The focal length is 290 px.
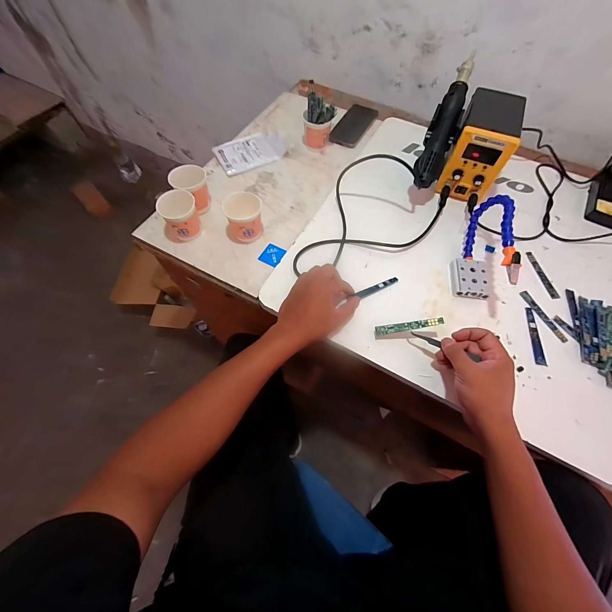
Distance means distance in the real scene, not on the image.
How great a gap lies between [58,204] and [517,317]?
6.068 ft

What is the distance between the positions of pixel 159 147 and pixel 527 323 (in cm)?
167.0

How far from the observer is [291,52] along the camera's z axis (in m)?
0.832

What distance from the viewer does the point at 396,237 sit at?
0.563 metres

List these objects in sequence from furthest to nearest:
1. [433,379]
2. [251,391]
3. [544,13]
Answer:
[544,13]
[433,379]
[251,391]

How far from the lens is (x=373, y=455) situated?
1026 mm

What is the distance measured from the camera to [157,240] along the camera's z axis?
0.569m

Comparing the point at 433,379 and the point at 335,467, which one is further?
the point at 335,467

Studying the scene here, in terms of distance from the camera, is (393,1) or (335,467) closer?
(393,1)

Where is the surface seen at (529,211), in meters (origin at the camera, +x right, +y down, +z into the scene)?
(0.455, -0.192, 0.588)

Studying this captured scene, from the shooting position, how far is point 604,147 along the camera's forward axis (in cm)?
65.5

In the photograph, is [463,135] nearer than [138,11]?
Yes

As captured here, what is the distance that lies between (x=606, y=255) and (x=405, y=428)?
0.749m

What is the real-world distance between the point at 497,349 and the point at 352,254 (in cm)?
27.7

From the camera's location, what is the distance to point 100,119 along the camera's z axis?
1.514 metres

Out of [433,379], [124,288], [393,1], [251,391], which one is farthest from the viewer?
[124,288]

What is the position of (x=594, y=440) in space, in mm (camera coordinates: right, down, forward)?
(415, 194, 416)

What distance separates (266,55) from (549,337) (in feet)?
3.441

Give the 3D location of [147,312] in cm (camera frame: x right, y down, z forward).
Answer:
(-63.4, 2.5, 115.5)

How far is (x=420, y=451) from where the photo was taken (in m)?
1.002

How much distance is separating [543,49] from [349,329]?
0.718 metres

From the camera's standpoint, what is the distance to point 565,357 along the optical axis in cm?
45.3

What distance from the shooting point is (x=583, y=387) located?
0.435 m
